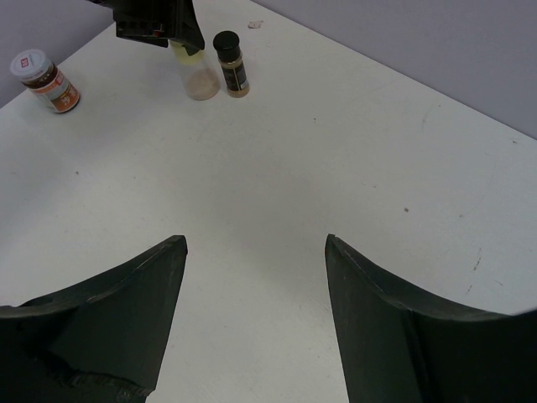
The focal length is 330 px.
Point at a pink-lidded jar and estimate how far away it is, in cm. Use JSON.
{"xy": [32, 67], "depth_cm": 53.2}
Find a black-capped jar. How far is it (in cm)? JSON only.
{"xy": [226, 41], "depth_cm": 49.4}
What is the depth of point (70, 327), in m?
0.064
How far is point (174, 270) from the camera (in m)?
0.136
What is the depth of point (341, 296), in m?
0.119
